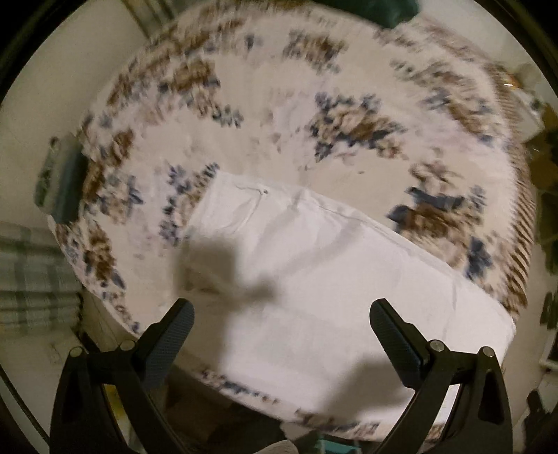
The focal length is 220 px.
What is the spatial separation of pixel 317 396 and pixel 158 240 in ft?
1.461

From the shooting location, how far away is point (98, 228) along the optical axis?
1.356ft

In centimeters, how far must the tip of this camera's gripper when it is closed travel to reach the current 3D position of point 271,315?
23.6

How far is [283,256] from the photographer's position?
0.352m

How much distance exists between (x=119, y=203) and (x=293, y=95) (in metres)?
0.486

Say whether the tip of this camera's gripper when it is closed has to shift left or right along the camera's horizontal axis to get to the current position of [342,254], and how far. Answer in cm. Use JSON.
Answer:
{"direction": "right", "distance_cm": 10.0}

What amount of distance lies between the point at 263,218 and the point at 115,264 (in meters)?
0.387

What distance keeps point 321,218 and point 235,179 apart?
173mm

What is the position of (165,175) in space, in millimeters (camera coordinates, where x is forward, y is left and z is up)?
(403, 255, 136)

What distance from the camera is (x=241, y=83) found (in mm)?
418

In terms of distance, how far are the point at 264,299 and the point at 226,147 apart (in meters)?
0.302

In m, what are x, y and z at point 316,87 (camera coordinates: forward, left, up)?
(0.397, -0.080, 0.345)

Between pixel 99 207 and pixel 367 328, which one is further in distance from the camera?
pixel 99 207

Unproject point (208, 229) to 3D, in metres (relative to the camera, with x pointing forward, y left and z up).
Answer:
(0.373, 0.133, 0.015)

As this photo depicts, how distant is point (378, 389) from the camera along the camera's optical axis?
0.301 m

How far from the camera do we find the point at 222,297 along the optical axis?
1.178ft

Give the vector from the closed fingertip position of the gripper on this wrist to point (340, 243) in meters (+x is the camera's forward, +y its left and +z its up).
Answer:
(0.212, -0.097, 0.025)

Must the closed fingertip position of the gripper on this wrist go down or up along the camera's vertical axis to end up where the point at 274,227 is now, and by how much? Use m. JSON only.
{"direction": "up", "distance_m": 0.053}

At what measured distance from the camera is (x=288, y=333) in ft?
1.113

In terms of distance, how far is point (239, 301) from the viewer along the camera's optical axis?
0.355 meters

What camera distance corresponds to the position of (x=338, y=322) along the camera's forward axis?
32.8 centimetres

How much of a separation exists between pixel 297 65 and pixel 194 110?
28.4cm

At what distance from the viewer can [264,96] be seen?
0.405 meters

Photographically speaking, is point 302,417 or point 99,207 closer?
point 302,417
